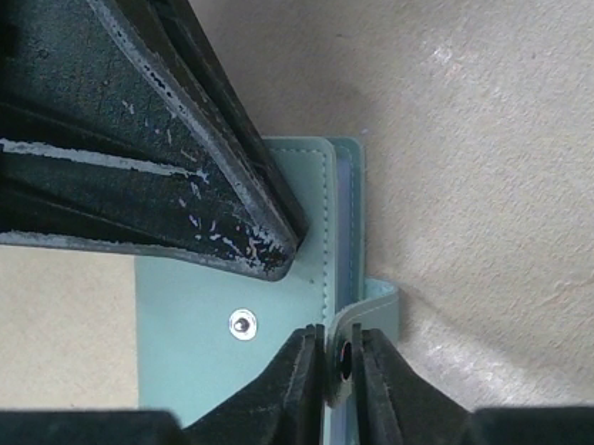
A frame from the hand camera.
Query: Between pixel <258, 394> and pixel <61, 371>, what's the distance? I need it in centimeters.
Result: 18.6 centimeters
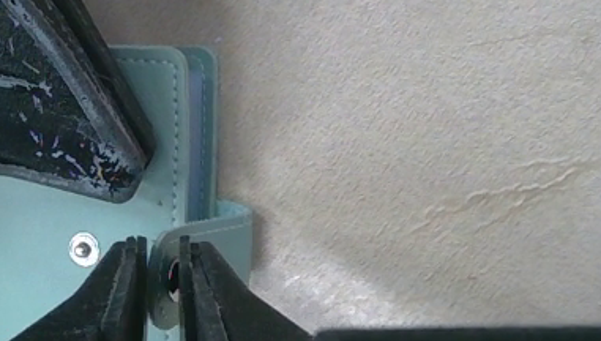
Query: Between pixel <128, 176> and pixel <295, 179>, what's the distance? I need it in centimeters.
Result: 4.9 centimeters
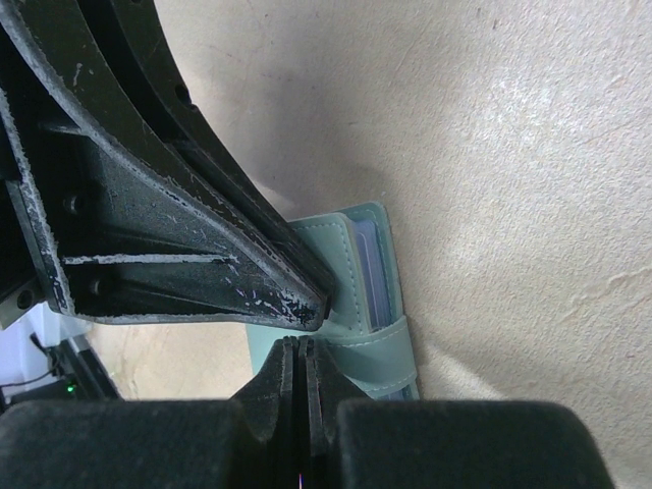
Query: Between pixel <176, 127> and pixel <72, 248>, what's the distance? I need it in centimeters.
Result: 4.7 centimeters
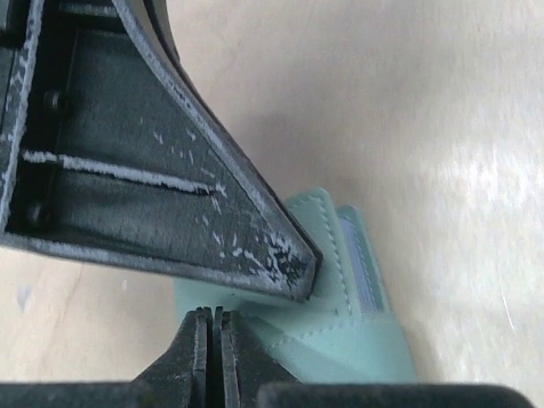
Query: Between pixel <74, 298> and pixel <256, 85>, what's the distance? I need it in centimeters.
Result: 14.5 centimeters
